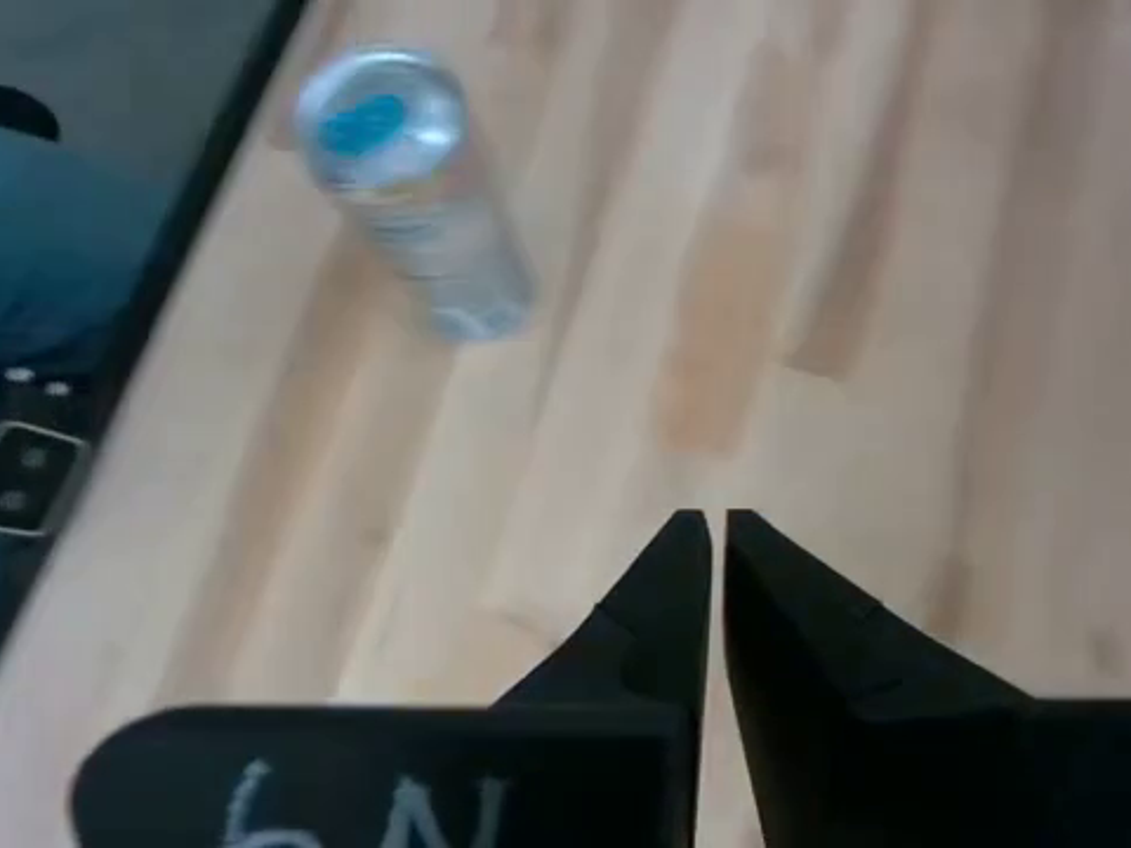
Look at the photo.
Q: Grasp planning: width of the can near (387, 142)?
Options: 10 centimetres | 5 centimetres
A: 5 centimetres
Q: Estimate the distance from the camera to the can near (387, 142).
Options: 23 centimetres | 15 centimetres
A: 23 centimetres
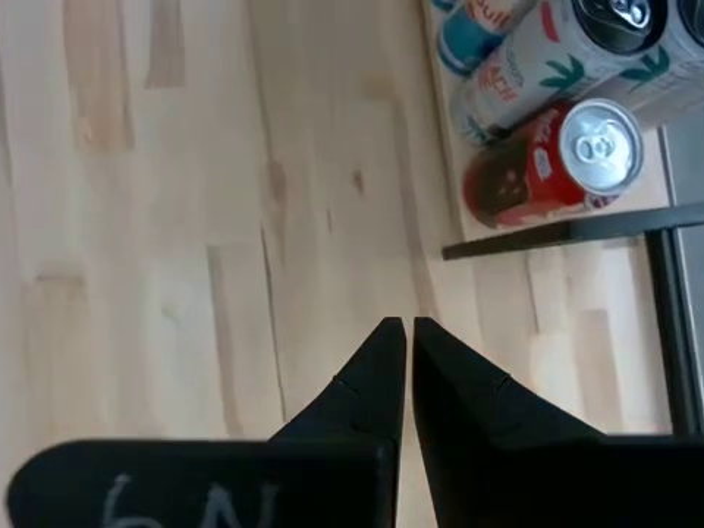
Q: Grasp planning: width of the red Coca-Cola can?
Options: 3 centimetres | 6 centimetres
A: 6 centimetres
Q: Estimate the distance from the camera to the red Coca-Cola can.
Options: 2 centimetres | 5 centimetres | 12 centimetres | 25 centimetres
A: 25 centimetres
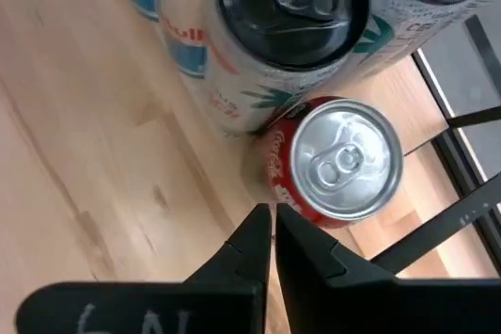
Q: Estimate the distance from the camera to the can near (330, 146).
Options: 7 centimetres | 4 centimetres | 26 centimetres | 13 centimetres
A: 13 centimetres
